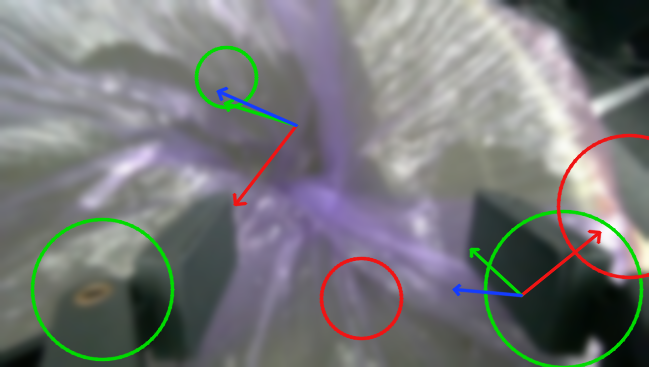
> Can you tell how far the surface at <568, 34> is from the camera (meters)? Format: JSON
{"answer_m": 1.54}
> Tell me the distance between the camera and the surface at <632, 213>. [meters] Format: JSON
{"answer_m": 1.21}
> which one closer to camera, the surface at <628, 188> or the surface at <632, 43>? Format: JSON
{"answer": "surface at <628, 188>"}
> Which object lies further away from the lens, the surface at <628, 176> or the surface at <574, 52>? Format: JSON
{"answer": "surface at <574, 52>"}
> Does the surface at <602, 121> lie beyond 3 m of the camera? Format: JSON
{"answer": false}
